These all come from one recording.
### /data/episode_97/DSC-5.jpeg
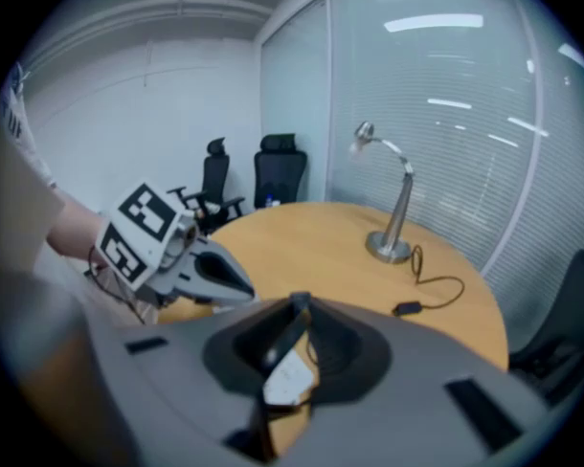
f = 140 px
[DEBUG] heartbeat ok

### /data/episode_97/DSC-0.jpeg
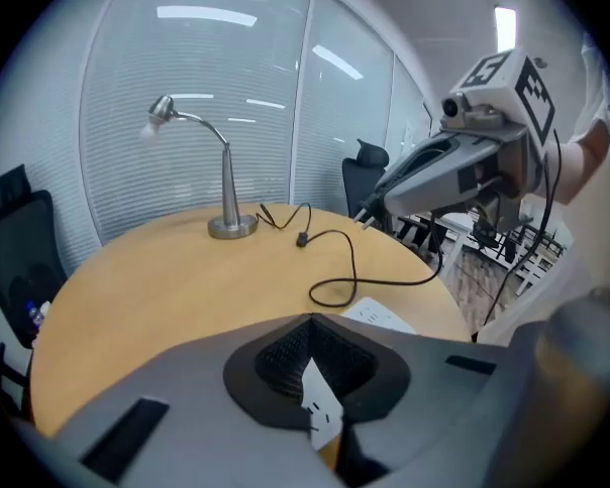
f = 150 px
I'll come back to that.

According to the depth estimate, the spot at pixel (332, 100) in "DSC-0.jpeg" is 31 in from the camera.
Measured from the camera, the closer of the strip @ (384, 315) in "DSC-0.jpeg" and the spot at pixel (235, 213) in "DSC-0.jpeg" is the strip @ (384, 315) in "DSC-0.jpeg".
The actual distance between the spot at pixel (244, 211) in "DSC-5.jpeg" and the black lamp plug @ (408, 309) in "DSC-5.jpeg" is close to 81 in.
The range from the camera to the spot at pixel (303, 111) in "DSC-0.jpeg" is 29 in.
